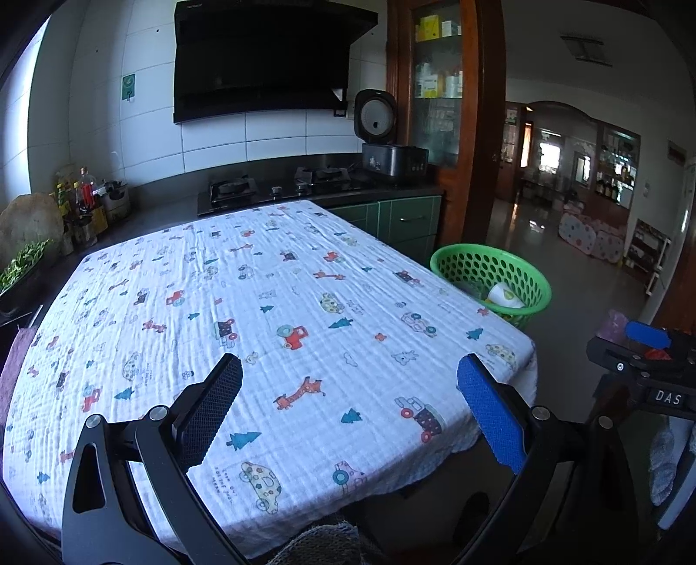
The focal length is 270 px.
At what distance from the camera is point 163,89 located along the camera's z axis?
768mm

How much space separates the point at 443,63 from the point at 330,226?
1200 millimetres

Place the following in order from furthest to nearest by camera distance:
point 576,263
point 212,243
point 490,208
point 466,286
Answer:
point 576,263
point 490,208
point 466,286
point 212,243

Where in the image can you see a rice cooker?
(385,139)

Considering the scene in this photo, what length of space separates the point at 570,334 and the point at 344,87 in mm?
2096

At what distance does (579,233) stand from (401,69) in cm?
323.7

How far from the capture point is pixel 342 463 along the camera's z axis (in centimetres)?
17.8

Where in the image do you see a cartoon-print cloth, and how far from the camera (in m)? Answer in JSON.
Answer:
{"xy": [270, 313], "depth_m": 0.343}

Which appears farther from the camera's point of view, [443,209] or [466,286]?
[443,209]

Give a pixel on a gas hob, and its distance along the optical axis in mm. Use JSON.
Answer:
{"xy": [279, 189], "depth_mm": 965}

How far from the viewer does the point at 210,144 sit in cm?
104.8

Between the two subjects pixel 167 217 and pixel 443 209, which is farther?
pixel 443 209

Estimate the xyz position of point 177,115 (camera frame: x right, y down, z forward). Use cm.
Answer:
(-77.7, -73.9, 84.6)

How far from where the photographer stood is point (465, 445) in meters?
0.28

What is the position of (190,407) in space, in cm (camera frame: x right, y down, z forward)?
(-5.1, 4.1, 6.8)

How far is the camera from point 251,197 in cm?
95.1

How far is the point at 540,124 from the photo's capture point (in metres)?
3.66

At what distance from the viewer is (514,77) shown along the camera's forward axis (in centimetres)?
319.1

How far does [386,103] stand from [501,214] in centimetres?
337.7

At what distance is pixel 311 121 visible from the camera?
1248mm
